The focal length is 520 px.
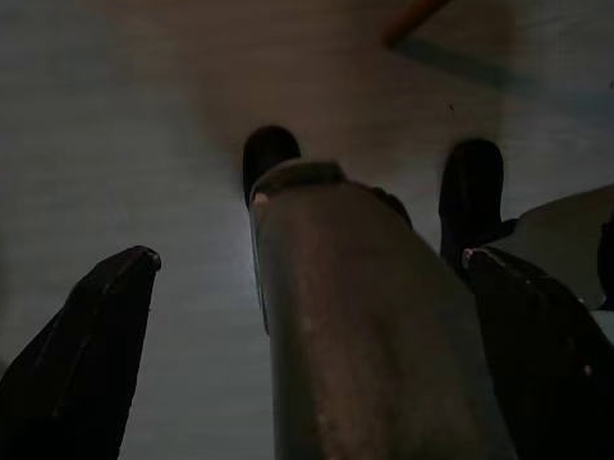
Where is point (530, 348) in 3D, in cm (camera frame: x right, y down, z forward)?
(3.7, 2.0, 9.0)

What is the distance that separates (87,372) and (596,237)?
36.9 cm

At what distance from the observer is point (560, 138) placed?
0.659m

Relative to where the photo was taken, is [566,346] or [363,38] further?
[363,38]

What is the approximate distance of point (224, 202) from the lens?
0.626 meters

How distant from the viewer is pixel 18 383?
0.228 feet

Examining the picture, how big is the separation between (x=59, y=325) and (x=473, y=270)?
0.082m

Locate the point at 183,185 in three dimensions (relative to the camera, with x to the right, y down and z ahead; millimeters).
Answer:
(-148, -53, 615)

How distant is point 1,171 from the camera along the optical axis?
23.42 inches

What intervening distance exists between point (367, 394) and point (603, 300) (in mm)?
303

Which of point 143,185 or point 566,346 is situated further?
point 143,185

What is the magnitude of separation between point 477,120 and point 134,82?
0.407 m

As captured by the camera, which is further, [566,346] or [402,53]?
[402,53]

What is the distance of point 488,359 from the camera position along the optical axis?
105 mm

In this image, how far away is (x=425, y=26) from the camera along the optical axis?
0.598 m

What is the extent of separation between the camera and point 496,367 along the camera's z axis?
0.330 feet

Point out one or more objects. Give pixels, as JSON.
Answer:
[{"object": "floor", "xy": [51, 59]}]

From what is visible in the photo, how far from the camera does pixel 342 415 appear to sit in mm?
116
